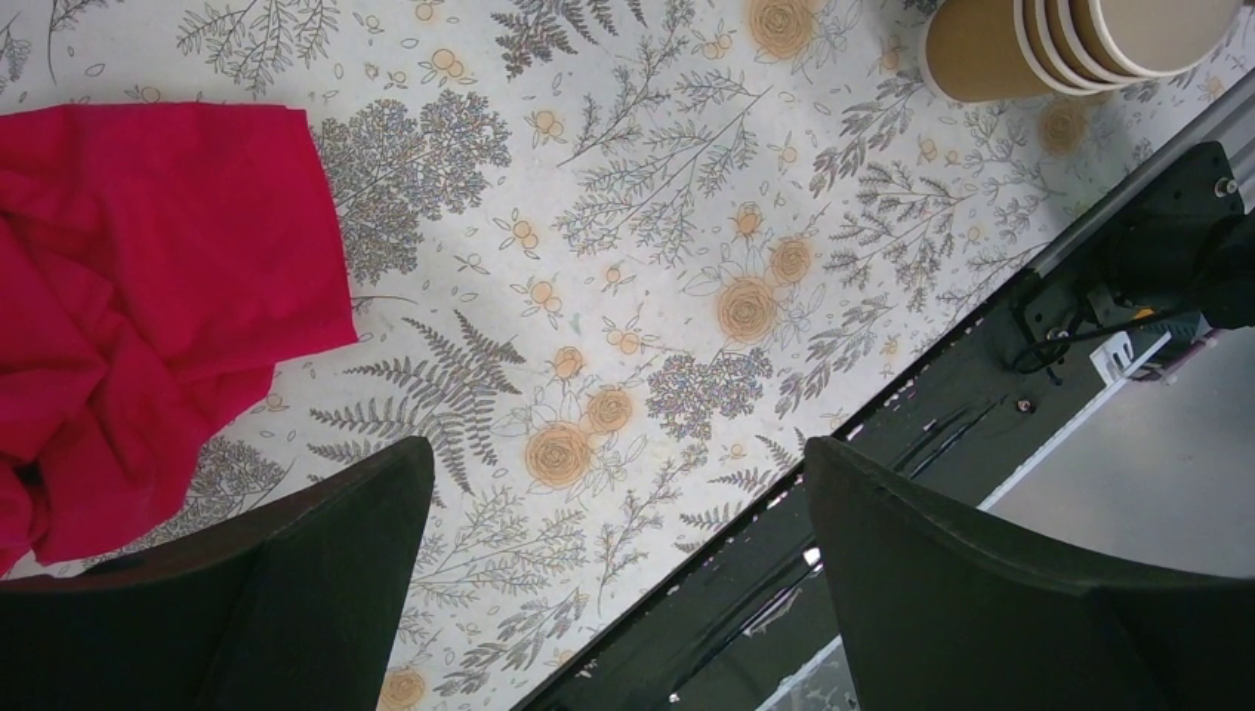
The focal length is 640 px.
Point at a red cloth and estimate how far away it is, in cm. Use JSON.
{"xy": [176, 282], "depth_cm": 30.8}
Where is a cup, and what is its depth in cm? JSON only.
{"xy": [1147, 37], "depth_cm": 28.4}
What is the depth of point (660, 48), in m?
0.36
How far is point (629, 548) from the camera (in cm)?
41.1
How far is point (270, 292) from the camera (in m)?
0.32
